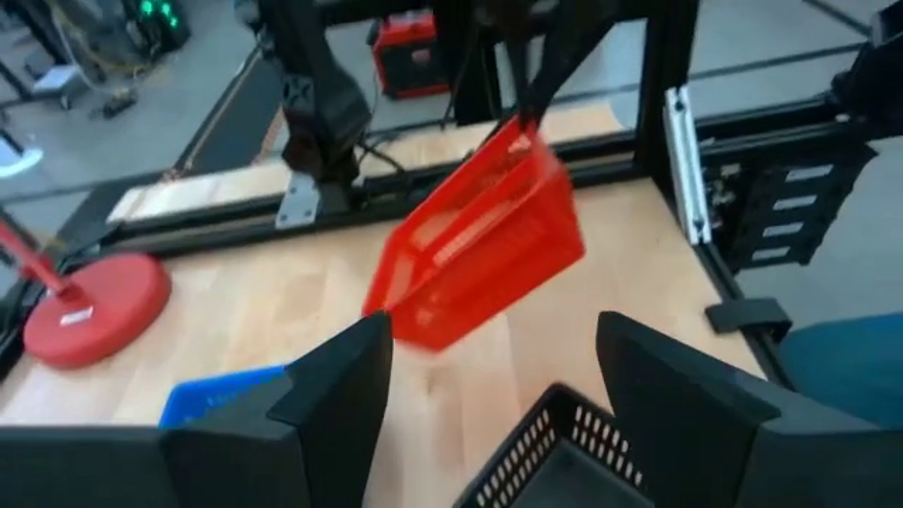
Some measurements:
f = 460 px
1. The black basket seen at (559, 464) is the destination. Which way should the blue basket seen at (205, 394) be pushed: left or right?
Right
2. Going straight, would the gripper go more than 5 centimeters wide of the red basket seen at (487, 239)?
No
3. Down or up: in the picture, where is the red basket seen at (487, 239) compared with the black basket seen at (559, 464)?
Up
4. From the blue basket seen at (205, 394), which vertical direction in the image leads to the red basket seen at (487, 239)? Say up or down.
Up
